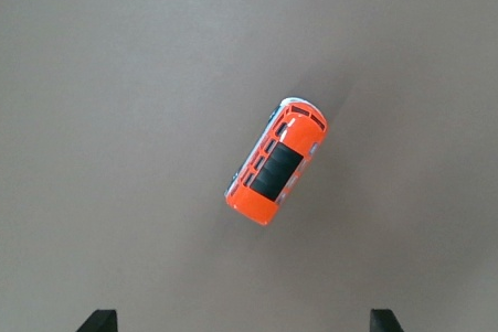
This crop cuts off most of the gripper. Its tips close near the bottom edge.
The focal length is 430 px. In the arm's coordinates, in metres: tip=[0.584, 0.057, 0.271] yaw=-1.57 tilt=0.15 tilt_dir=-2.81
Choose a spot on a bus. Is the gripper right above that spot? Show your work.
Bus: at (276, 161)
Going straight down, the gripper lands at: (248, 165)
Offset right in the image ~ 0.025 m
Offset up in the image ~ 0.007 m
Image right, in the arm's axes = (cos(yaw), sin(yaw)) = (cos(-1.57), sin(-1.57)) = (0.001, -1.000)
Image up, in the arm's axes = (-sin(yaw), cos(yaw)) = (1.000, 0.001)
Move = offset right * image right + offset up * image up = 0.025 * (0.001, -1.000) + 0.007 * (1.000, 0.001) = (0.007, -0.025) m
New position = tip + move = (0.584, 0.057) + (0.007, -0.025) = (0.591, 0.032) m
Length of the move = sqrt(0.007**2 + (-0.025)**2) = 0.026 m
Lined up (within 0.02 m)? 0.026 >= 0.02, so no
